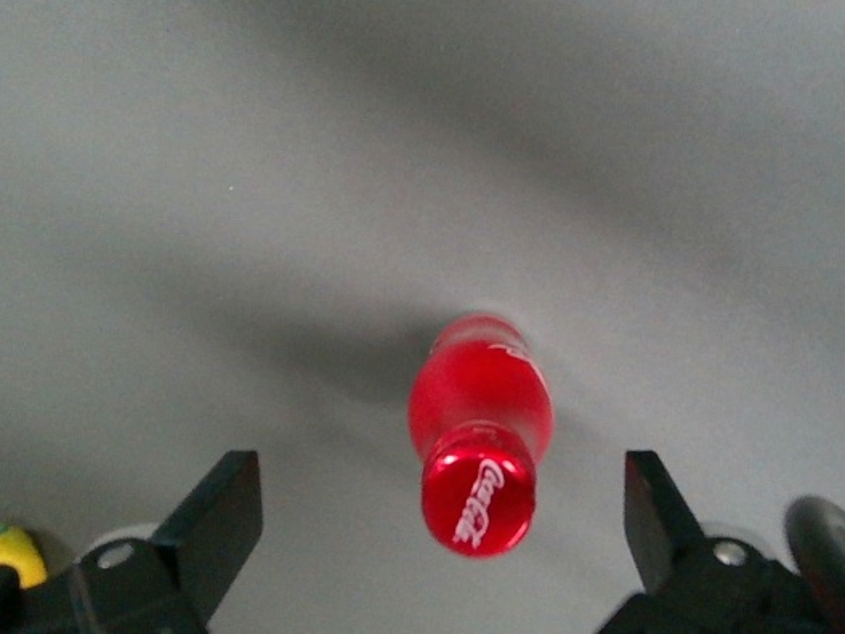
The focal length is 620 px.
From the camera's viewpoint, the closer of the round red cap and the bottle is the round red cap.
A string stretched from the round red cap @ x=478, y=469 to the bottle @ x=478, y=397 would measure four centimetres.
